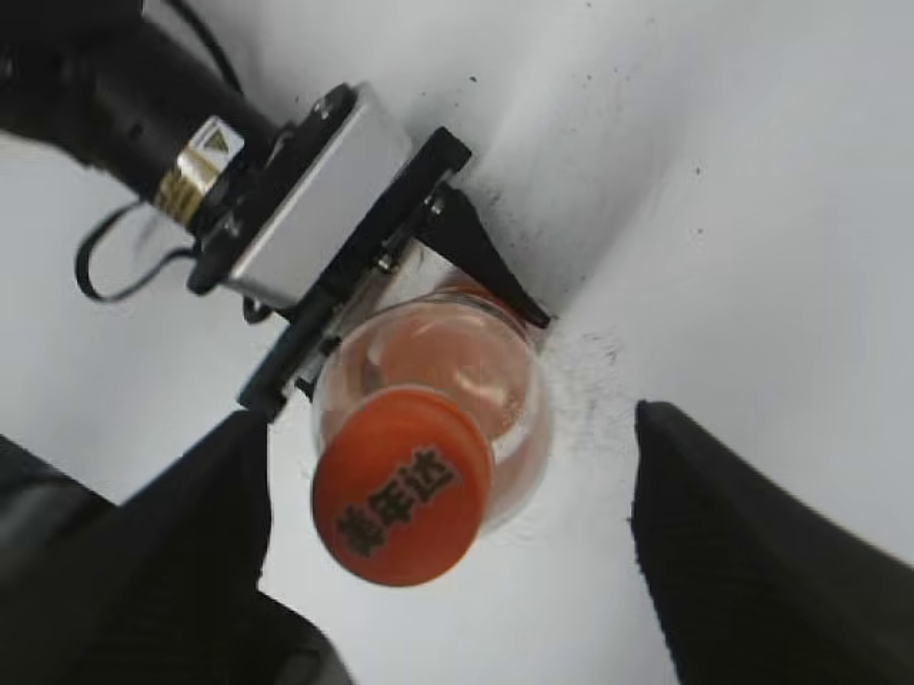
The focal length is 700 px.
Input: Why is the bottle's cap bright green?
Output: It isn't; the cap is orange-red.
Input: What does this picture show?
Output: A robot gripper is around a clear bottle with an orange-red cap, seen from above over a pale surface.
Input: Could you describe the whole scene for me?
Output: A transparent bottle with an orange-red lid bearing Chinese characters is seen from above, next to a black and silver gripper attached to a dark arm. The background is a plain whitish surface with a few small dark specks. Blurry dark shapes fill the lower corners, close to the camera.
